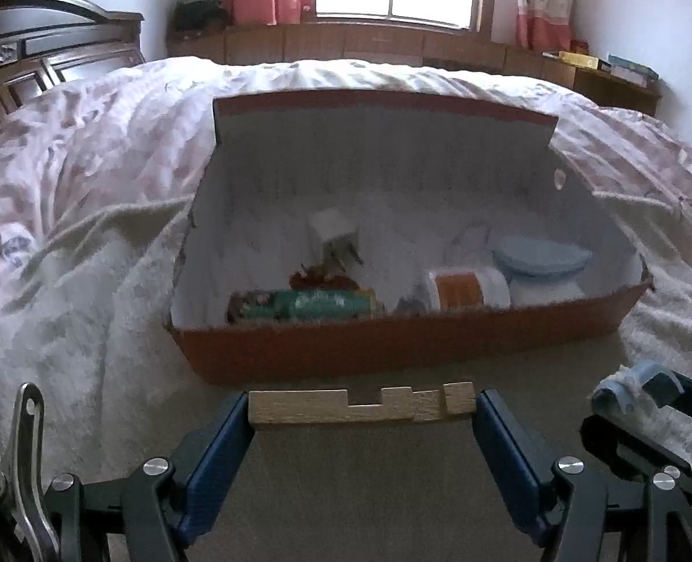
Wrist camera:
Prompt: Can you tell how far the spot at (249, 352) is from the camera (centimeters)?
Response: About 15.1 cm

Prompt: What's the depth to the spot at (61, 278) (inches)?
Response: About 8.5 in

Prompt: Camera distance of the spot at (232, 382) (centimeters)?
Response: About 17.0 cm

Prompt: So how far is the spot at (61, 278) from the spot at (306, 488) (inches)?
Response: About 9.7 in

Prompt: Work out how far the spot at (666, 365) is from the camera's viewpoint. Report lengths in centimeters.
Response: About 17.7 cm

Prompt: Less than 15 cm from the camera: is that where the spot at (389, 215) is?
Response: Nope

